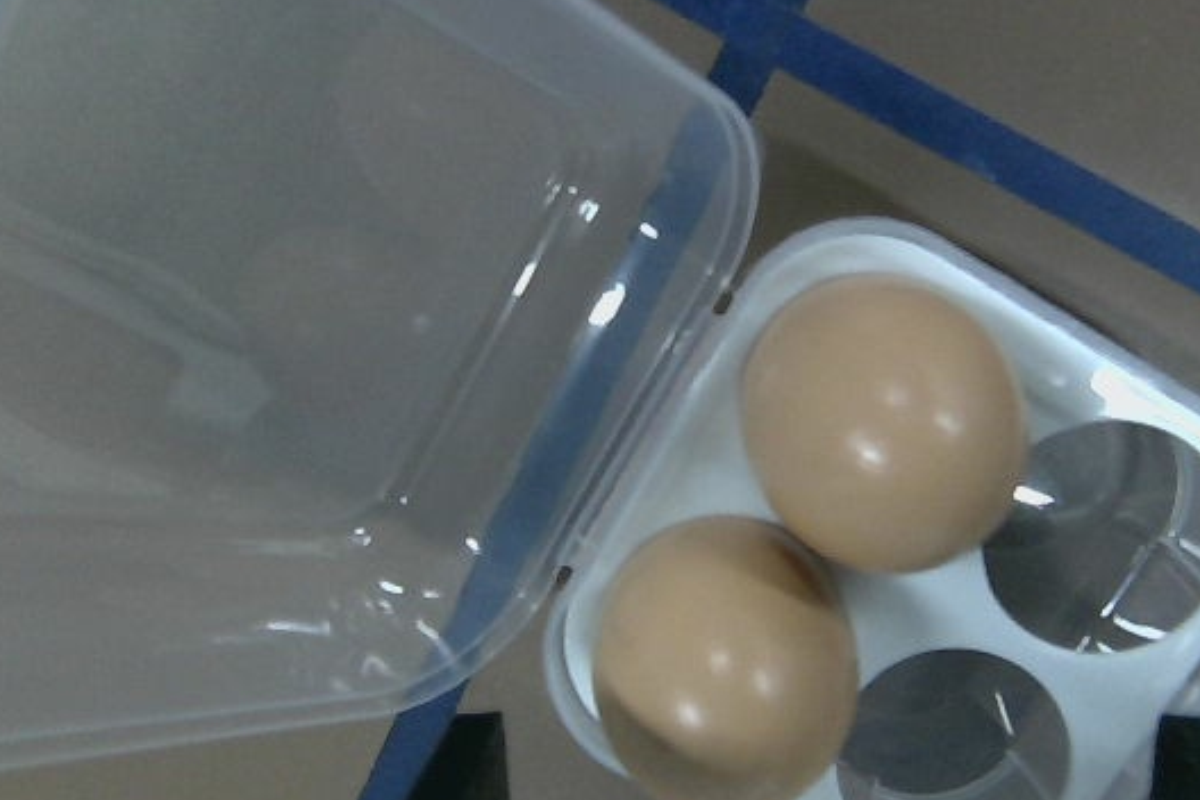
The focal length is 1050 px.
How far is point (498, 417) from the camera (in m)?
0.194
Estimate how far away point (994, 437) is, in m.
0.144
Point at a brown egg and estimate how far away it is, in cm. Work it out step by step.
Pixel: (723, 651)
Edges: (594, 668), (855, 668)
Size in pixels = 855 − 594 = 261 px
Real size ≈ 4.0 cm
Distance = focal length × real size ÷ size in pixels = 1050 × 4.0 ÷ 261 = 16.1 cm
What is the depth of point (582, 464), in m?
0.186
